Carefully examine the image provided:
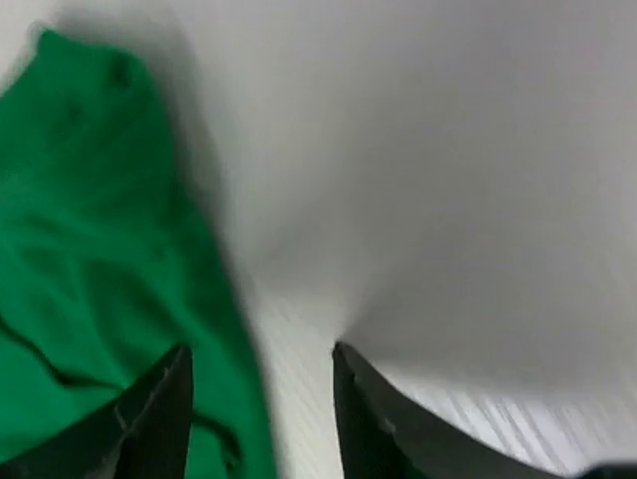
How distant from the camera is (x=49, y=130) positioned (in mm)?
166

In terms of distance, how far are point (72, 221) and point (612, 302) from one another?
12.5cm

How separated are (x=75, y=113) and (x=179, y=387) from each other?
0.08 m

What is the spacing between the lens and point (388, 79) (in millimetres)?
134

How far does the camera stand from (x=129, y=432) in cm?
8.8

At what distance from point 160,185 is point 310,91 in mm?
45

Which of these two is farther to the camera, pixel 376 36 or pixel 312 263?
pixel 312 263

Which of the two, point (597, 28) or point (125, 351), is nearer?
point (597, 28)

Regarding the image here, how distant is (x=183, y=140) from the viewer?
0.16 metres

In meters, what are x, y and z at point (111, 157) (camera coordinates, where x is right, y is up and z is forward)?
(-0.051, 0.020, 0.148)

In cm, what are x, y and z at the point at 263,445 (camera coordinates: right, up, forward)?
(-1.6, -6.0, 17.3)

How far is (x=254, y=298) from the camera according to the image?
0.17 meters

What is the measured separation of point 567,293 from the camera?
0.13 m

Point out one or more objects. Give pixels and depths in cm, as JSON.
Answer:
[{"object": "green cloth", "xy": [7, 274], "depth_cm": 19.4}]

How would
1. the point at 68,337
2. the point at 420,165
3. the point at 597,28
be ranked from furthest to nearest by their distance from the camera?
the point at 68,337
the point at 420,165
the point at 597,28

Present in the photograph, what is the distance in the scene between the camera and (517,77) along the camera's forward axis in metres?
0.12

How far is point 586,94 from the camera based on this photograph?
4.70 inches
